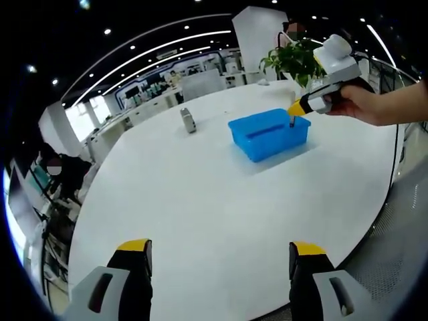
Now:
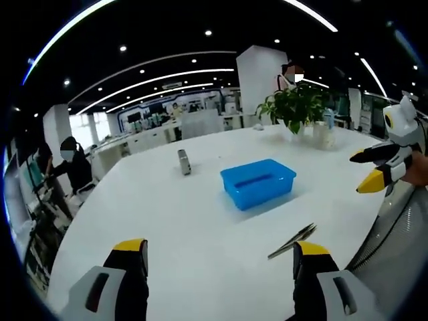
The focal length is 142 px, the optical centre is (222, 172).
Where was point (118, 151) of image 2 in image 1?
[120, 128]
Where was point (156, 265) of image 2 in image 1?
[166, 233]
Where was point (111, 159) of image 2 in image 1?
[114, 137]
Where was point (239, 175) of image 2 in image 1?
[248, 126]
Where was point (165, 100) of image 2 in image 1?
[162, 70]
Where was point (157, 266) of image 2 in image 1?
[167, 234]
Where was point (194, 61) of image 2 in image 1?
[186, 27]
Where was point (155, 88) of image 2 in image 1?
[149, 60]
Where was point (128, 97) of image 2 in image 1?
[122, 75]
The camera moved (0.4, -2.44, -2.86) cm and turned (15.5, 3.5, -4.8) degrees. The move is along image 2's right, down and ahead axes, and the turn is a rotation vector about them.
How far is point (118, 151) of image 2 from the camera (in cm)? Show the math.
In image 1: (120, 128)
Lens distortion: too large to triangulate
Depth ≈ 274.0 cm
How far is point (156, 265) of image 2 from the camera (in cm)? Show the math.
In image 1: (166, 233)
Lens distortion: too large to triangulate
Depth ≈ 20.1 cm
